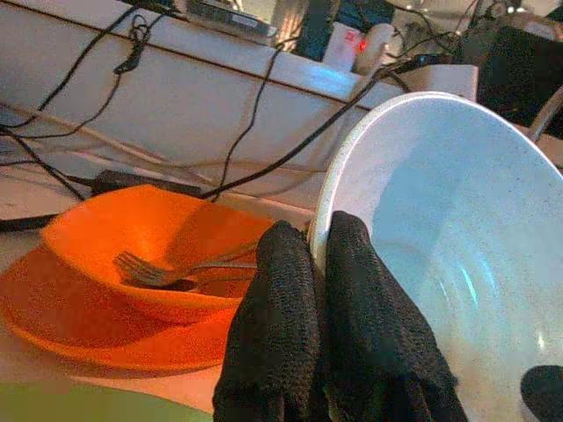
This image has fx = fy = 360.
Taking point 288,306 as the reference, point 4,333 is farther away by 16.6 cm.
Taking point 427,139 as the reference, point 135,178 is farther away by 33.2 cm.
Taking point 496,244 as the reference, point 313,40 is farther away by 33.8 cm.
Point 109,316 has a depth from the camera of 26.2 cm.
